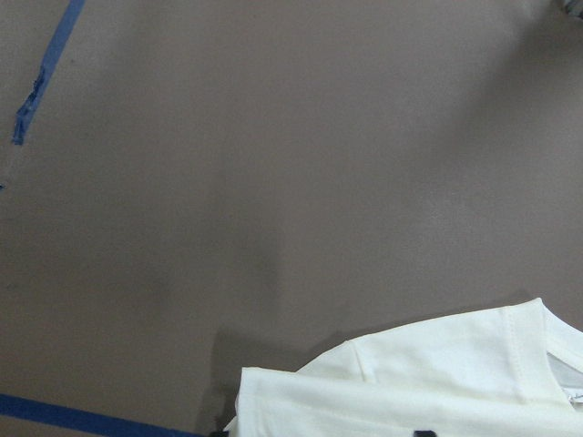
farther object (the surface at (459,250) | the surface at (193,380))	the surface at (459,250)
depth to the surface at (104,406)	8.9 inches
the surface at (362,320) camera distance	10.2 inches
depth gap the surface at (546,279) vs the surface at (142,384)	2.2 inches
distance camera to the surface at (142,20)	11.6 inches
